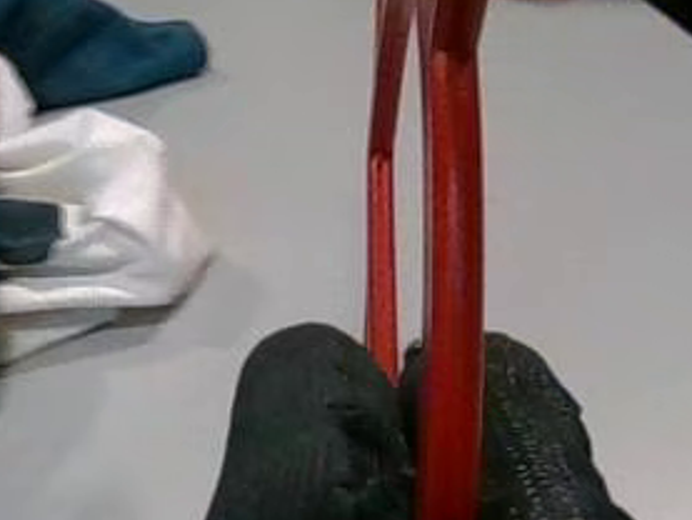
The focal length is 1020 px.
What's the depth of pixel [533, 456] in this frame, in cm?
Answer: Roughly 6.7cm.
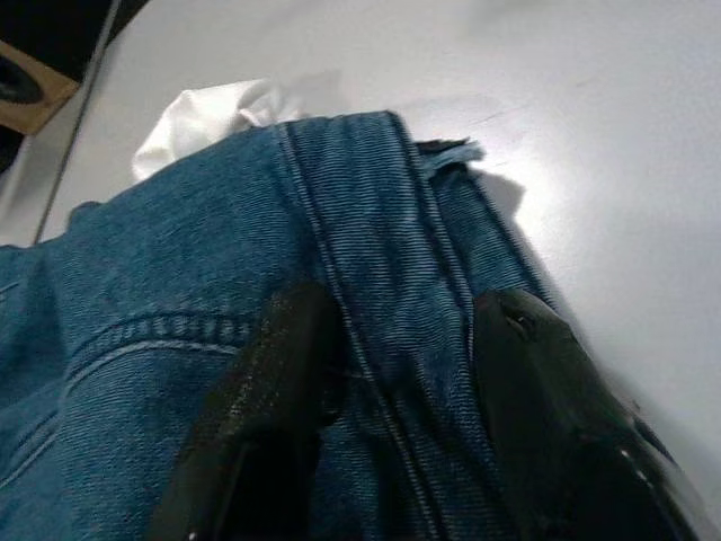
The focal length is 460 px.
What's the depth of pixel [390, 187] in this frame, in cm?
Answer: Roughly 11.5cm.
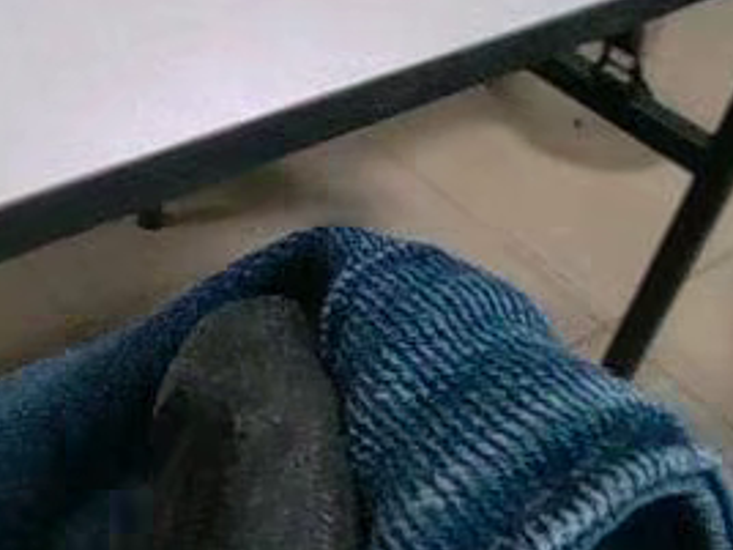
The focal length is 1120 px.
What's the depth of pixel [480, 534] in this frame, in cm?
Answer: Roughly 6.2cm.
